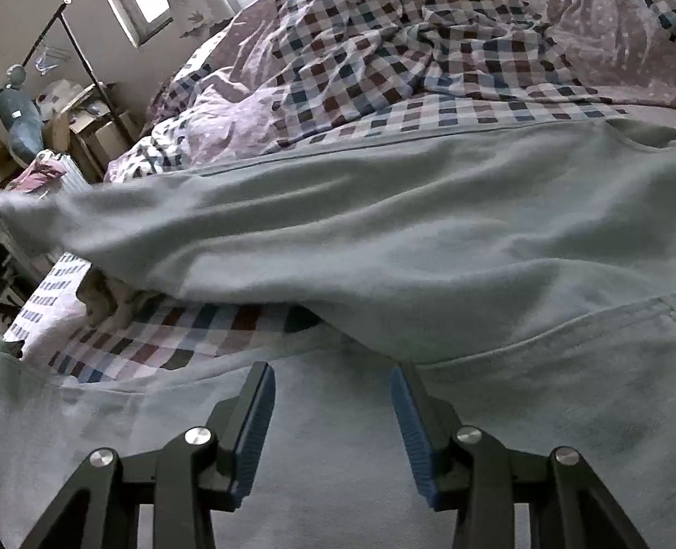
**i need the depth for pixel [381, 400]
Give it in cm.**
The depth is 14.5 cm.

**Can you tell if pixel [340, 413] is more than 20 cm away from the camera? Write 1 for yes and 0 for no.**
0

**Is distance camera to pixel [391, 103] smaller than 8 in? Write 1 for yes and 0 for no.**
0

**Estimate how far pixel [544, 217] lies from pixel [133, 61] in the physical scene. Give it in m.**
Just about 1.691 m.

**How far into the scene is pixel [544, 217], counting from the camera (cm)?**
Around 20.5 cm.

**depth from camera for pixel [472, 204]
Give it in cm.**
Estimated at 24.0 cm.

